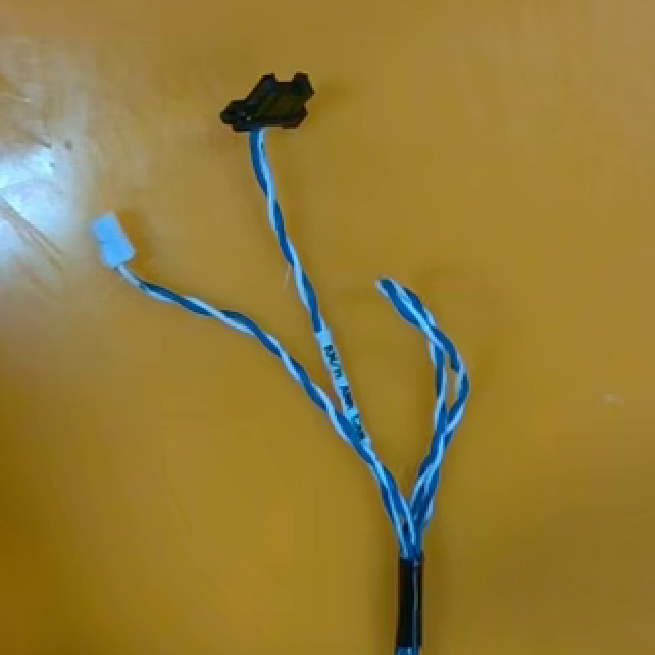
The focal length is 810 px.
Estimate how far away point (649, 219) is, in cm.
14.2
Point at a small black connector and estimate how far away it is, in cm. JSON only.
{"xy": [272, 103], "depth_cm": 12.8}
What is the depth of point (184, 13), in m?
0.132
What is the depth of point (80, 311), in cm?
14.6
